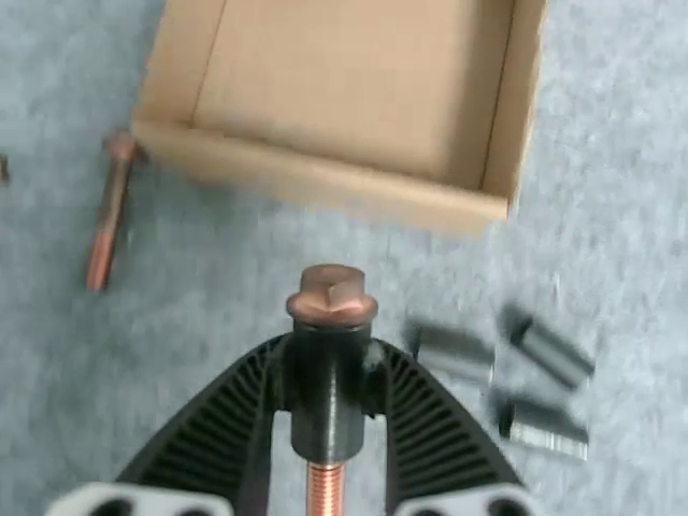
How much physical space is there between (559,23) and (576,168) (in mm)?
83

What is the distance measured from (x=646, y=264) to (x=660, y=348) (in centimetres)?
4.0

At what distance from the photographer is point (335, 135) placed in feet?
0.82

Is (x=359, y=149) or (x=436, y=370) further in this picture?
(x=359, y=149)

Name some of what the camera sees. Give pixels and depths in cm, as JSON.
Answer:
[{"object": "black sleeve", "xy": [326, 414], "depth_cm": 11.2}, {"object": "cardboard box", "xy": [324, 183], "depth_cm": 19.8}, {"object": "copper bolt", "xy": [332, 302], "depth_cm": 10.8}]

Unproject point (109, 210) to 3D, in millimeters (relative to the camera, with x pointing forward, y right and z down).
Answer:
(235, -120, -23)

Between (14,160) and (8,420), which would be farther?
(14,160)

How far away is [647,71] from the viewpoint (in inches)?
10.12

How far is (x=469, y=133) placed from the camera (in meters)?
0.25

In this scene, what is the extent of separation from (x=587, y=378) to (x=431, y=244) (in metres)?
0.09

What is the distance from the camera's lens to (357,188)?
0.20 m

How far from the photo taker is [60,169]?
0.25 m

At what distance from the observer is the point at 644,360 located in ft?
0.76

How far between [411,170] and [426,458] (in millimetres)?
180

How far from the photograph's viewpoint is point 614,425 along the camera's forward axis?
225 mm

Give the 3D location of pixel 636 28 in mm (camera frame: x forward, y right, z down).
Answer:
(262, 151, -124)

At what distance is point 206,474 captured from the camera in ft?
0.27
